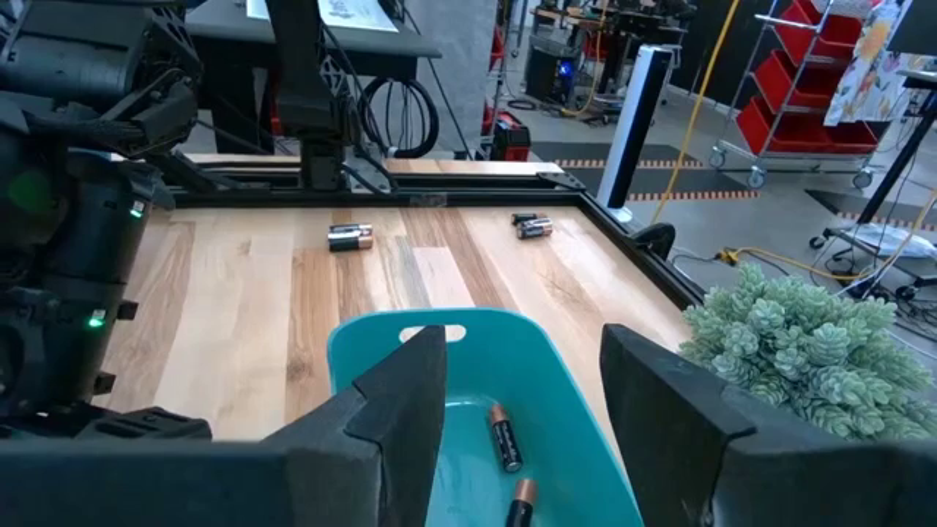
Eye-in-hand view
fingertips to the silver-and-black AA battery near column 513, row 461:
23cm
fingertips to the teal tray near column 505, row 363:
25cm
fingertips to the Duracell battery near column 524, row 491:
22cm
